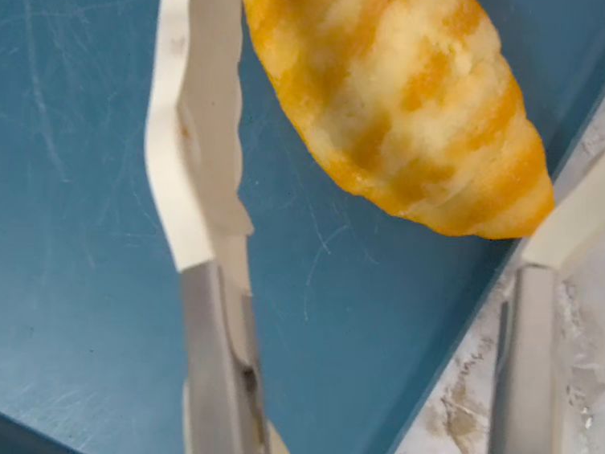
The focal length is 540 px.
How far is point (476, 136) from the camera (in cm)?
16.6
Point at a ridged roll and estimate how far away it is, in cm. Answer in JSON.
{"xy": [387, 54], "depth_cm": 15.3}
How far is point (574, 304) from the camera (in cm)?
23.7
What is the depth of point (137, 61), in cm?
17.3
